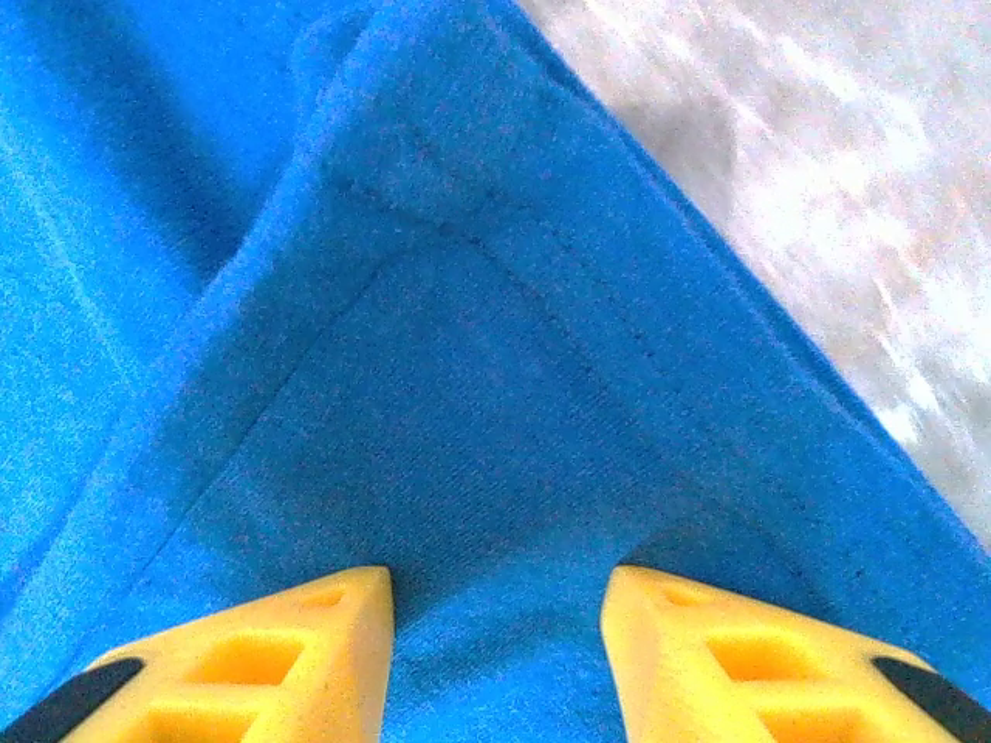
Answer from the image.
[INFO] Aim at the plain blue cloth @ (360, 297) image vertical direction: up
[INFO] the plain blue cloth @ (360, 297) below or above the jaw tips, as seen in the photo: above
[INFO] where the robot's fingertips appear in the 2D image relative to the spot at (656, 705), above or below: above
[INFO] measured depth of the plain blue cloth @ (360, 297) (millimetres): 81
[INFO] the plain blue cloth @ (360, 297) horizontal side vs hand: left
